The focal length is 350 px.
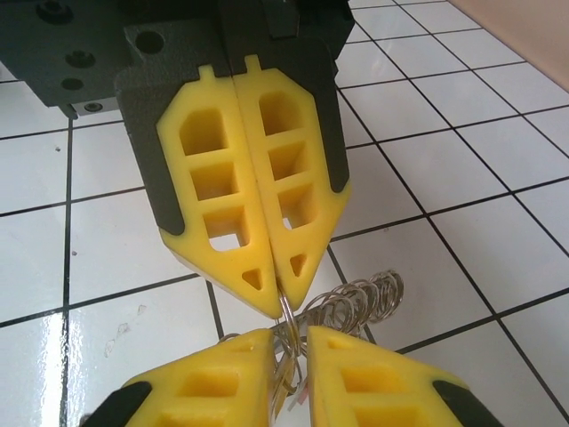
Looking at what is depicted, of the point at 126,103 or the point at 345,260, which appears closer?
the point at 126,103

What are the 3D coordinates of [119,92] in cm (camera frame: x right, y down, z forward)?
(-3.7, -2.8, 7.8)

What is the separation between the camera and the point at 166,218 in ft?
0.274

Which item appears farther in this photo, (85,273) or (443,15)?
(443,15)

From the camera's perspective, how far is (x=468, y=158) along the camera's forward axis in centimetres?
36.9

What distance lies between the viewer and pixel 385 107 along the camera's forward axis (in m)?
0.413

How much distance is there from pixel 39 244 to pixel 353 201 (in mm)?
264

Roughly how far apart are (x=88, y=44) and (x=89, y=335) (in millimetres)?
211

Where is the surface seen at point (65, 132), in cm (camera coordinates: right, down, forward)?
(-22.1, -8.6, 35.2)

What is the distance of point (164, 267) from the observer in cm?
27.1

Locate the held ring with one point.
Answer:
(356, 298)

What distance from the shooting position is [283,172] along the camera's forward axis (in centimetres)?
10.2

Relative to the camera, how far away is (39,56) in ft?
0.283

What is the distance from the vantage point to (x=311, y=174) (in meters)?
0.094

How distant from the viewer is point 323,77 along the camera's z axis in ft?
0.302

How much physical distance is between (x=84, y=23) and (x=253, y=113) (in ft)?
0.146

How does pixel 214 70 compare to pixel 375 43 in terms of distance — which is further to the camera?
pixel 375 43

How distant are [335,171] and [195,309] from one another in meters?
0.193
